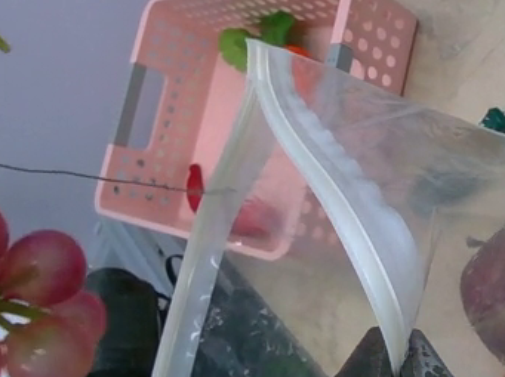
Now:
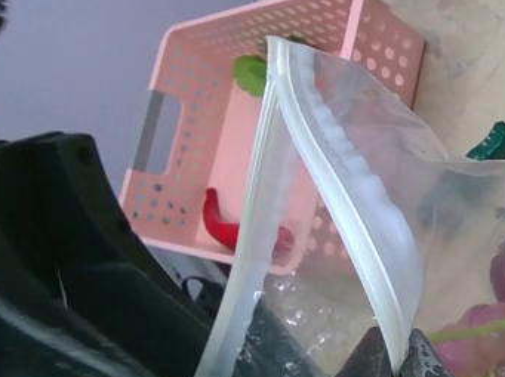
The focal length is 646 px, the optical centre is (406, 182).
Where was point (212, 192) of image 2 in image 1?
[196, 169]
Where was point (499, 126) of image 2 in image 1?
[493, 112]
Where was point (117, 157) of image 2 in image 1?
[98, 130]
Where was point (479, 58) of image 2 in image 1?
[473, 40]
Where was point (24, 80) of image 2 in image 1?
out of view
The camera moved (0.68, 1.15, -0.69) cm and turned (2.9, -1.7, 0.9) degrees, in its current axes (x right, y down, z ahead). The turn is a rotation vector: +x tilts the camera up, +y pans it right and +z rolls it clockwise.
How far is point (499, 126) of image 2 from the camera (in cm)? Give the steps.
Match in image 1: (493, 112)
Lens distortion: small
Without the rotation = (493, 112) rotated by (-2.9, 1.7, -0.9) degrees = (511, 143)
Parallax in y = 143 - 126 = 17 px
Pixels from centre = 143 - 182 = -39 px
Depth = (focal length * move down - pixels from centre * move ahead) / parallax = (646 * 1.15 - (-39) * (-0.69)) / 17 = (742.9 - 26.91) / 17 = 715.99 / 17 = 42.1 cm
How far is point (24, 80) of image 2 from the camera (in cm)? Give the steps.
Match in image 1: out of view, so can't triangulate
Estimated depth ~ 62.1 cm
